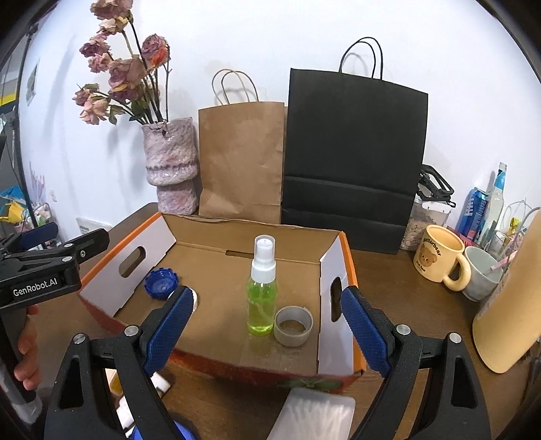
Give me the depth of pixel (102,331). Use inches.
7.7 in

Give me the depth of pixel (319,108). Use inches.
11.6 in

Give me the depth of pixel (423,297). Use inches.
10.4 in

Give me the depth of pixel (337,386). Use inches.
5.2 in

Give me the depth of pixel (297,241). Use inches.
13.0 in

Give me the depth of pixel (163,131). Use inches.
14.0 in

